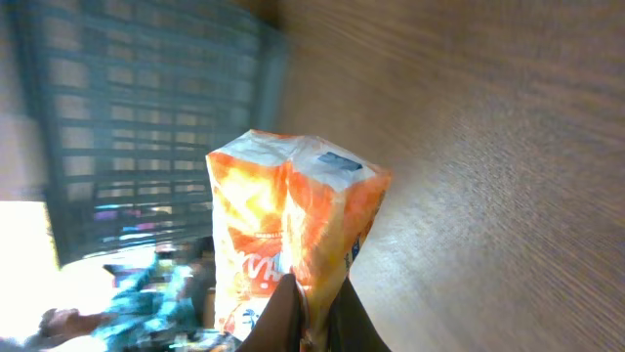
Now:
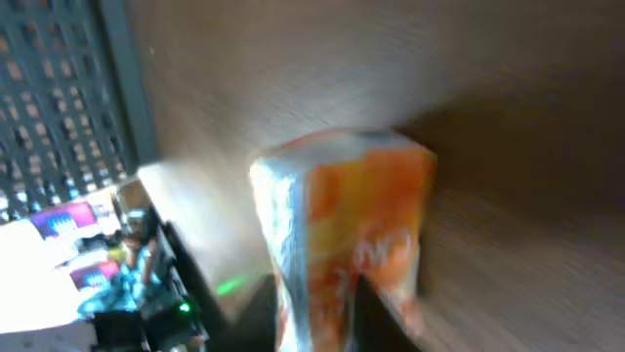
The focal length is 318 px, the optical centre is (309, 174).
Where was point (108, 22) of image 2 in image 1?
[257, 106]
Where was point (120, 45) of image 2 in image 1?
[259, 125]
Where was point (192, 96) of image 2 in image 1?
hidden
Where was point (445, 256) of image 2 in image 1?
out of view
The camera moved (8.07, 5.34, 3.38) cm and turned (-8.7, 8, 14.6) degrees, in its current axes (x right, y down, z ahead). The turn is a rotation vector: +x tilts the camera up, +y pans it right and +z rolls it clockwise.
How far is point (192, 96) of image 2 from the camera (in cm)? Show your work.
In image 1: hidden, so can't triangulate
Estimated depth ≈ 28.5 cm
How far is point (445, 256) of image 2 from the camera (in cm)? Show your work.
In image 1: out of view, so can't triangulate
Estimated depth ≈ 10.9 cm
